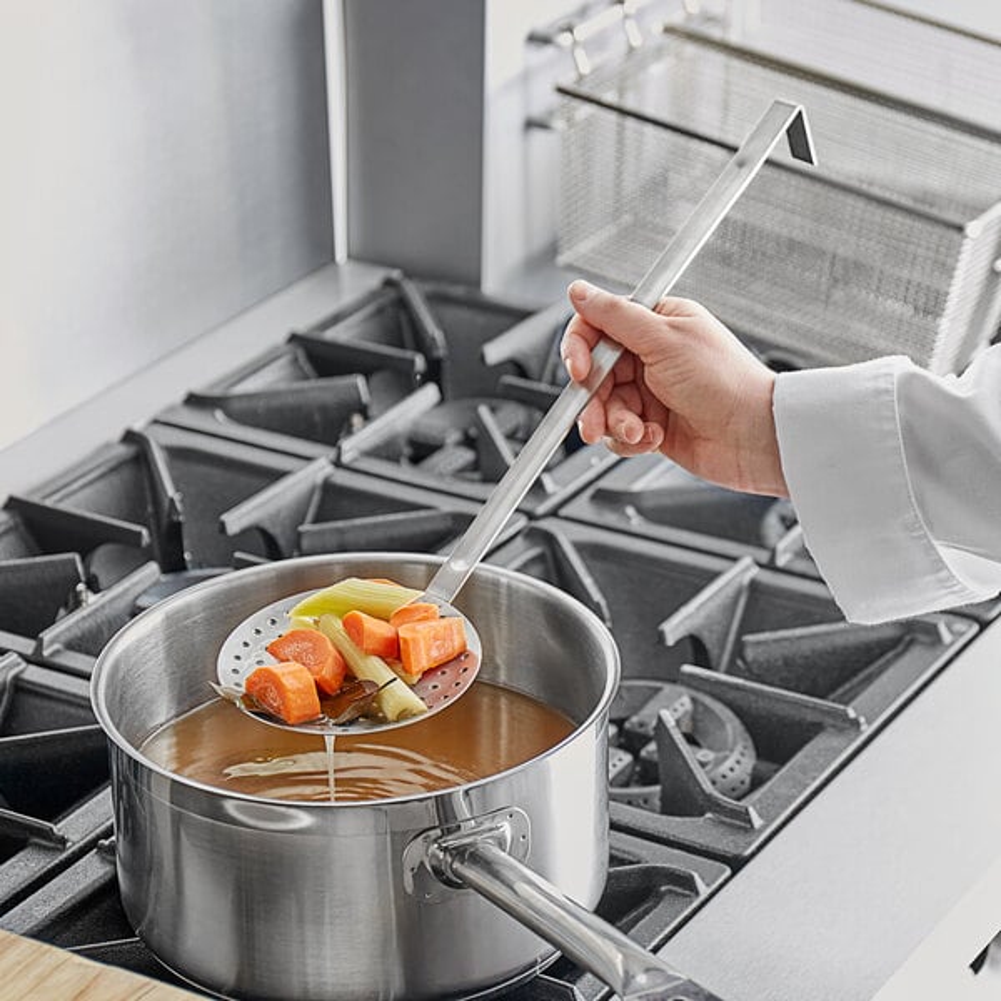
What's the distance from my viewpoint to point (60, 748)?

1.55 metres from the camera.

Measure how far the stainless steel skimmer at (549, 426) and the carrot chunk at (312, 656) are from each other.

My estimate is 0.17 metres.

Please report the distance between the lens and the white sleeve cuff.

About 1.48 metres.

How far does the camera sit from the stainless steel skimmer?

The stainless steel skimmer sits about 1.48 metres away.

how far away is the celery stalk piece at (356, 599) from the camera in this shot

Looks like 1.46 metres.

